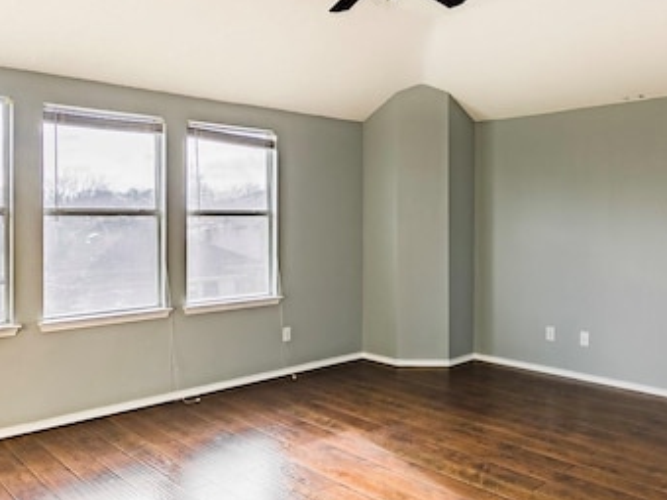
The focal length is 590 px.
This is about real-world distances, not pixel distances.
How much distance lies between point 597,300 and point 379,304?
1.90 meters

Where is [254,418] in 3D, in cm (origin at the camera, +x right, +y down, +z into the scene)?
(-54, 115, 412)

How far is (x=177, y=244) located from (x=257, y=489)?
208 centimetres

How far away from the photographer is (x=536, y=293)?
17.3 feet

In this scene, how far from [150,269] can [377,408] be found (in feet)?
6.41

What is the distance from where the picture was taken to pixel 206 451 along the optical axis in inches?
139

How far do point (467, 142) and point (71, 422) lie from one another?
4.00m

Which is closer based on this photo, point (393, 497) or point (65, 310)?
point (393, 497)

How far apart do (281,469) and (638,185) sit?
11.5ft

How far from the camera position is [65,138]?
395 cm

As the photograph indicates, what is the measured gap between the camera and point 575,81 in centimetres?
453

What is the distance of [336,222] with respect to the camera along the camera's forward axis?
553cm

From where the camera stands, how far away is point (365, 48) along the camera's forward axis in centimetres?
452

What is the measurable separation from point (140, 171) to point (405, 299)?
2.57 m

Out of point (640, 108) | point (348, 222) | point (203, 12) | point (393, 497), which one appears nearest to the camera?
point (393, 497)

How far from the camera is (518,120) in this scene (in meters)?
5.33

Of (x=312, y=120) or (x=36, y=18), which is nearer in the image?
(x=36, y=18)

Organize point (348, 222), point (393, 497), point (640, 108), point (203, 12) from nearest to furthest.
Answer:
point (393, 497)
point (203, 12)
point (640, 108)
point (348, 222)

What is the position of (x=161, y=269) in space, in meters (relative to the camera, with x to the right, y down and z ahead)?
(-1.28, 0.14, 4.44)

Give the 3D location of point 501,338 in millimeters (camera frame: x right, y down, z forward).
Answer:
(1561, 815, 5527)

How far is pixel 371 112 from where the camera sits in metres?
5.56

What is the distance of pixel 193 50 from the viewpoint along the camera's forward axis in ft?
13.1
